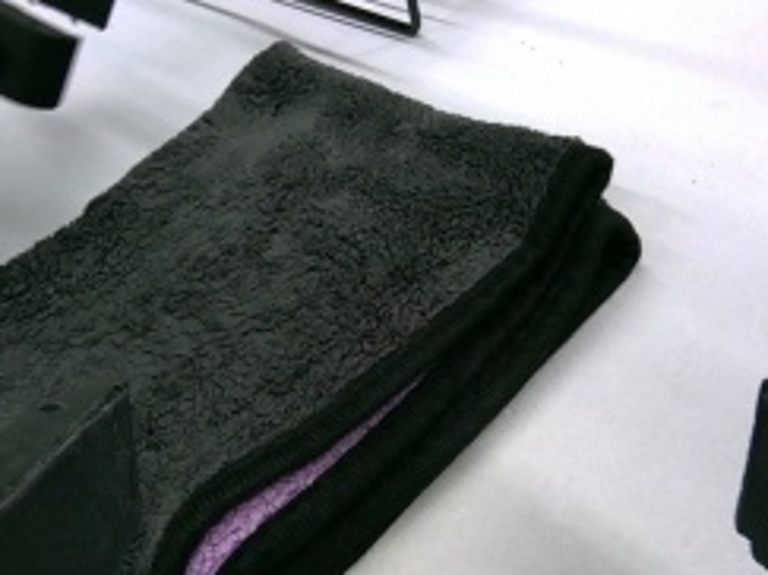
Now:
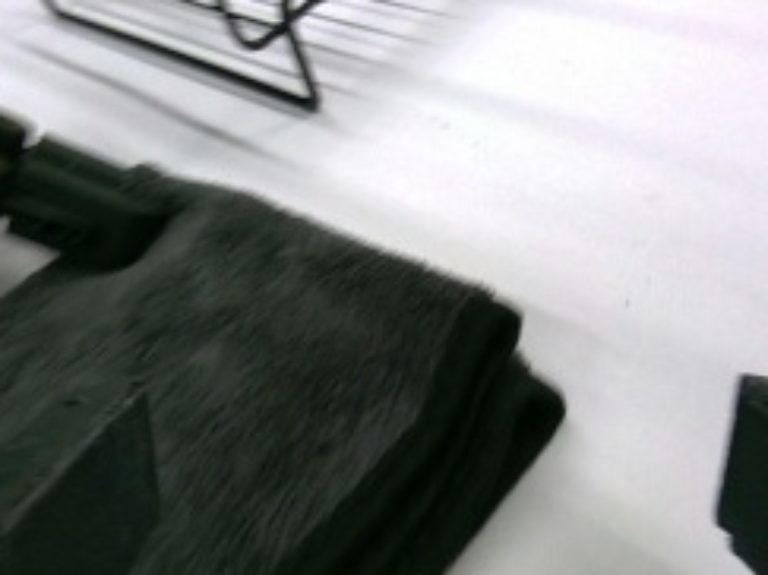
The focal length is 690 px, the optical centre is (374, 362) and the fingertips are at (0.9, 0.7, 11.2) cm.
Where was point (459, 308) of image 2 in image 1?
[562, 153]
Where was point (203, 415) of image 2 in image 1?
[340, 239]
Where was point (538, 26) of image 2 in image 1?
out of view
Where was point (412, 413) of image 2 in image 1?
[517, 239]
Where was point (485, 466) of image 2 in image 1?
[578, 279]
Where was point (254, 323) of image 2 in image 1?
[378, 178]
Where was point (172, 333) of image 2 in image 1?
[307, 184]
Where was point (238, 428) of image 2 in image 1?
[370, 246]
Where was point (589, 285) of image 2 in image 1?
[660, 168]
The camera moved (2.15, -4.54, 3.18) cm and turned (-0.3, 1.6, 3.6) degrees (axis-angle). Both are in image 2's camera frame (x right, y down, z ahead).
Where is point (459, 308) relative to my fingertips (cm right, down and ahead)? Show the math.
Same point in image 1: (562, 153)
Lens distortion: small
With the camera's turn undone = (562, 153) rotated by (0.3, -1.6, -3.6) degrees = (528, 140)
Disparity in y = 140 - 308 = -168 px
Pixels from centre = 140 - 362 = -222 px
Depth = (focal length × move down - pixels from centre × move ahead) / disparity = (690 × (-4.54) - (-222) × 3.18) / (-168) = (-3132.6 - (-705.96)) / (-168) = -2426.64 / (-168) = 14.4 cm
Right of the camera = (x - centre x) × depth / focal length = (459 - 374) × 14.4 / 690 = 1.8 cm
Down from the camera = (y - centre y) × depth / focal length = (308 - 362) × 14.4 / 690 = -1.1 cm
From the fingertips = (right, down, depth) - fingertips = (1.8, -1.1, 14.4) - (0.9, 0.7, 11.2) = (0.9, -1.8, 3.2) cm
Between the fingers? no
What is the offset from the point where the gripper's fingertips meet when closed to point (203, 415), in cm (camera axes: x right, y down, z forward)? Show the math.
Same point in image 1: (340, 239)
Lens distortion: small
With the camera's turn undone = (340, 239) rotated by (0.3, -1.6, -3.6) degrees = (313, 238)
Disparity in y = 238 - 415 = -177 px
Pixels from centre = 238 - 362 = -124 px
Depth = (focal length × move down - pixels from centre × move ahead) / disparity = (690 × (-4.54) - (-124) × 3.18) / (-177) = (-3132.6 - (-394.32)) / (-177) = -2738.28 / (-177) = 15.5 cm
Right of the camera = (x - centre x) × depth / focal length = (203 - 374) × 15.5 / 690 = -3.8 cm
Down from the camera = (y - centre y) × depth / focal length = (415 - 362) × 15.5 / 690 = 1.2 cm
From the fingertips = (right, down, depth) - fingertips = (-3.8, 1.2, 15.5) - (0.9, 0.7, 11.2) = (-4.7, 0.5, 4.3) cm
Between the fingers? no
